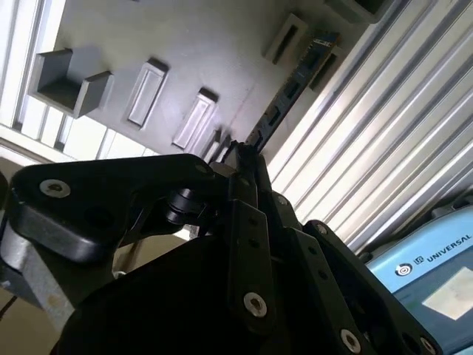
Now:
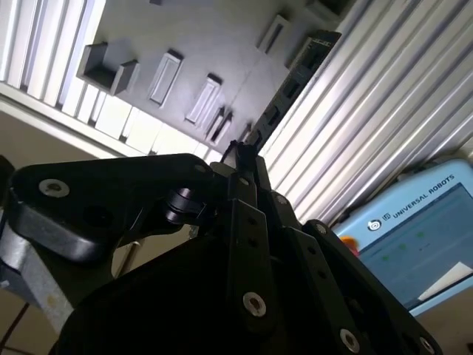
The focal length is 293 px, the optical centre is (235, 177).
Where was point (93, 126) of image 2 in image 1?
[61, 151]
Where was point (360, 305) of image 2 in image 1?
on the gripper
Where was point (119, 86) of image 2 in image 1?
[85, 105]
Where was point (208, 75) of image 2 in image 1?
[200, 90]
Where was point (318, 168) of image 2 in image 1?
[334, 200]
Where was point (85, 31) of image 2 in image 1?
[43, 35]
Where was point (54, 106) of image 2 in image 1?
[11, 127]
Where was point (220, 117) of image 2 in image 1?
[216, 142]
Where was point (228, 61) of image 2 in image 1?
[226, 73]
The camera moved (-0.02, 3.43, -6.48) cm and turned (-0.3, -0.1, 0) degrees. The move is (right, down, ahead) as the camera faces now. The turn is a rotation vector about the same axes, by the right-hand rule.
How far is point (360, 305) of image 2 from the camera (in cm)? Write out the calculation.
In image 1: it moves with the camera, so can't triangulate
Depth by eye ≈ 8.9 cm
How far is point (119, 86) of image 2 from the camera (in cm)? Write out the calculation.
In image 1: (85, 105)
Lens distortion: small
Corrected for the turn = (85, 105) rotated by (0.3, 0.1, 0) degrees = (85, 103)
Shift in x = 85 - 119 = -34 px
Pixels from centre = 85 - 235 = -150 px
Depth = (focal length × move right - pixels from centre × move ahead) / shift = (293 × (-0.02) - (-150) × (-6.48)) / (-34) = (-5.86 - 972) / (-34) = -977.86 / (-34) = 28.8 cm
